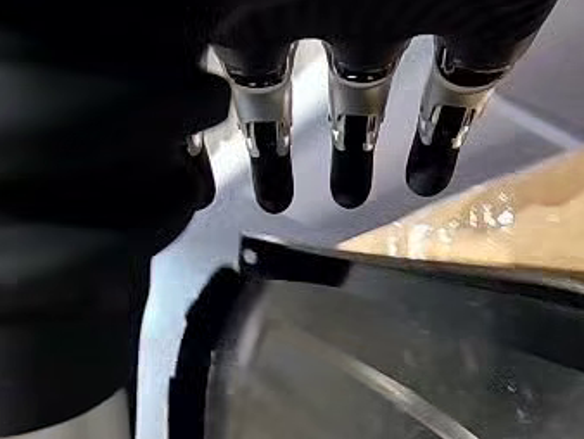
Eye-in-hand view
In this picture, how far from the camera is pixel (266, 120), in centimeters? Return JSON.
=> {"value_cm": 15.8}
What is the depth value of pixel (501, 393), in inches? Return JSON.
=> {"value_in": 5.3}
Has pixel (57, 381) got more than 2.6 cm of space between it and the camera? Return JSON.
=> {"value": true}
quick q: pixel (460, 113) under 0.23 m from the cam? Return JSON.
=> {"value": true}
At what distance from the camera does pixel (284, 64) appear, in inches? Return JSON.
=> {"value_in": 5.4}
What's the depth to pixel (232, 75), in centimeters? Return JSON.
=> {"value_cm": 14.1}
